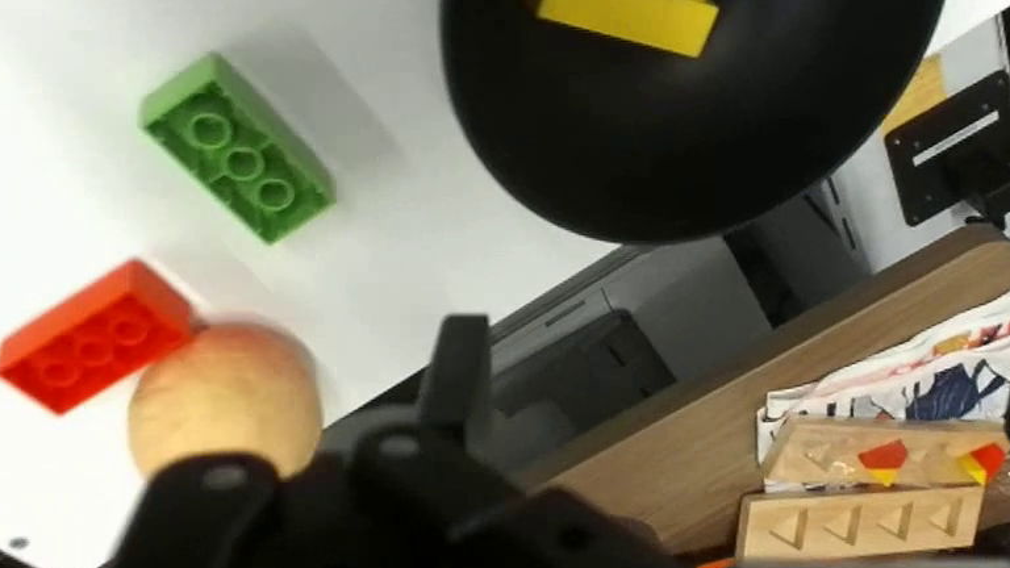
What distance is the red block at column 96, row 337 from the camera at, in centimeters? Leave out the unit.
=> 36.4
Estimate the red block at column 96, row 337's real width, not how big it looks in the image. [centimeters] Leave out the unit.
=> 3.7
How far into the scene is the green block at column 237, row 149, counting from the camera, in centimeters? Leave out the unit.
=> 33.1
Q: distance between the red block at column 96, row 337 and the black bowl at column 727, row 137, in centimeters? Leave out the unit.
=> 25.1
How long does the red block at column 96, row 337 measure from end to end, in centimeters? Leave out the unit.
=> 7.0
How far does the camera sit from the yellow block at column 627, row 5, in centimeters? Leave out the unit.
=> 33.0
